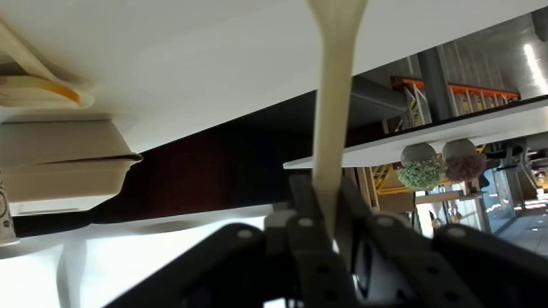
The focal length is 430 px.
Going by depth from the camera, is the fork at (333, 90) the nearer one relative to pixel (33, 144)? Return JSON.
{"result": true}

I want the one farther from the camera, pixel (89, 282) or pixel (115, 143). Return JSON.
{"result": "pixel (89, 282)"}

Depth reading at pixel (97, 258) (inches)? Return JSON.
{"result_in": 53.3}

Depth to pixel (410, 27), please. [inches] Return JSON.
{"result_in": 13.2}

